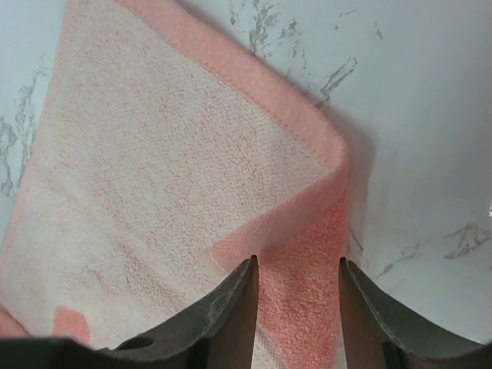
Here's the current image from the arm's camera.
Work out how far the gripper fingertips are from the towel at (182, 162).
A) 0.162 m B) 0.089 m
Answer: B
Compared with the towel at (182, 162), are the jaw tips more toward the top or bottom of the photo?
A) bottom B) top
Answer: A
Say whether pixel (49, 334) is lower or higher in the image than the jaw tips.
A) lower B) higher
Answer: A
